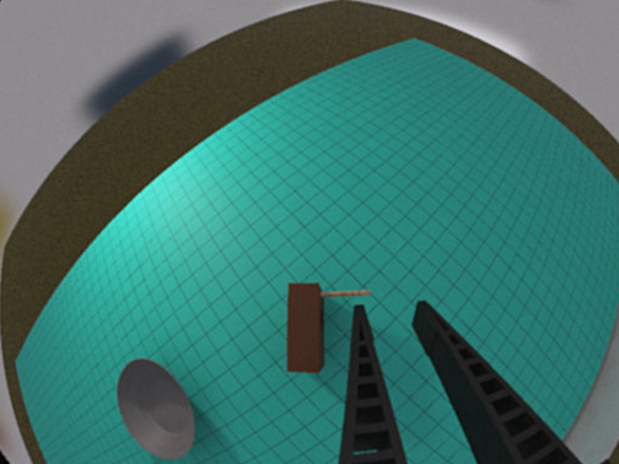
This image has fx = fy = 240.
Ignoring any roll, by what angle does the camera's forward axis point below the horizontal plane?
64°
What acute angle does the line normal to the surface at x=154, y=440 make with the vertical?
49°
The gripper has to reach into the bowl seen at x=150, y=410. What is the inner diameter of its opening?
6.3 inches
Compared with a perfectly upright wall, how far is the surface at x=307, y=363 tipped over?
90°
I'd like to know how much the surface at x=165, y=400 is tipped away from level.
0°
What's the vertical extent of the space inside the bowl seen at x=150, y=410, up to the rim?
1.5 inches
